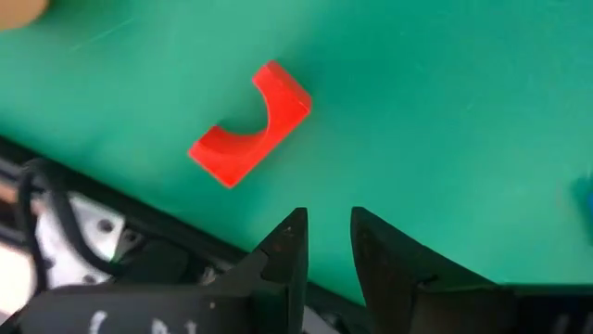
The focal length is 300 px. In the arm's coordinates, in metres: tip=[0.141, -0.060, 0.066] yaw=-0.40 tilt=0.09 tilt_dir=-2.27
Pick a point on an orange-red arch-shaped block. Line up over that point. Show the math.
Orange-red arch-shaped block: pixel (227, 152)
Going straight down, the gripper lands at: (320, 154)
Gap right in the picture ≈ -0.047 m
Gap up in the picture ≈ 0.008 m
Picture right, in the arm's axes = (cos(yaw), sin(yaw)) = (cos(-0.40), sin(-0.40)) = (0.921, -0.389)
Picture up, in the arm's axes = (-sin(yaw), cos(yaw)) = (0.389, 0.921)
Move = gap right × picture right + gap up × picture up = -0.047 × (0.921, -0.389) + 0.008 × (0.389, 0.921) = (-0.040, 0.026) m
Goal = tip + move = (0.141, -0.060) + (-0.040, 0.026) = (0.101, -0.034) m
Distance to move = √((-0.040)² + 0.026²) = 0.048 m
Lined up to begin with (within 0.02 m)? 0.048 ≥ 0.02, so no
